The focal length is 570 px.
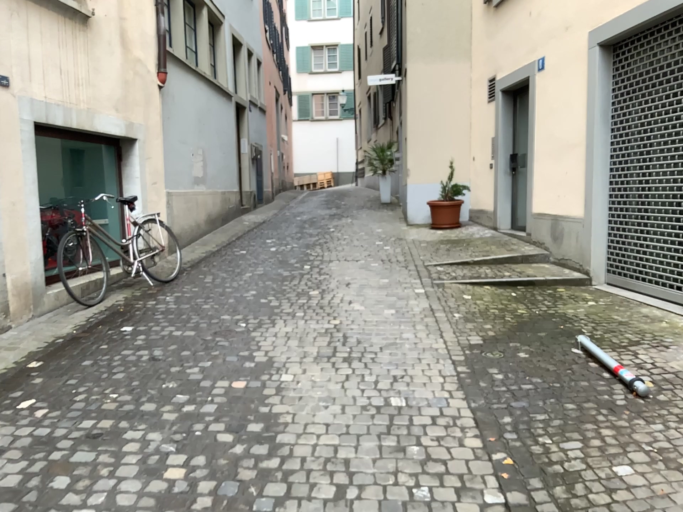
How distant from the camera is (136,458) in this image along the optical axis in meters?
2.59

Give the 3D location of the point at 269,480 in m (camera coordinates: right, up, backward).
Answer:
(-0.28, -0.96, -2.44)

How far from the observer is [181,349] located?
4.00 metres

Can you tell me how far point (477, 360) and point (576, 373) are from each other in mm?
599

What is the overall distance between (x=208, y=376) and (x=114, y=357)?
2.59 ft

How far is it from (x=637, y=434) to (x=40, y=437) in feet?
9.41

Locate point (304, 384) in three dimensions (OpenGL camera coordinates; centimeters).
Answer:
(-19, -76, -340)

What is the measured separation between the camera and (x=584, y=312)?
480 cm

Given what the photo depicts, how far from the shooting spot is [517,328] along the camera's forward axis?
4.39 m

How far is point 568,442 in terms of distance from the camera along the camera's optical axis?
8.65ft

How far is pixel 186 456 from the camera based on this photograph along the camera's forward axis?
2.62 m

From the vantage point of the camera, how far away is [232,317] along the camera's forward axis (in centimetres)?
474

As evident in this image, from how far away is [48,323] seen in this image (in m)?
4.71

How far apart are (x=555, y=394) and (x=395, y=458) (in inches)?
43.2

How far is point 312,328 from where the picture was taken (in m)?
4.42

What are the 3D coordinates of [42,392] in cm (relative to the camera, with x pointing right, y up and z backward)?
(-171, -79, -333)

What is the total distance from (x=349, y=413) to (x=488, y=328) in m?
1.79
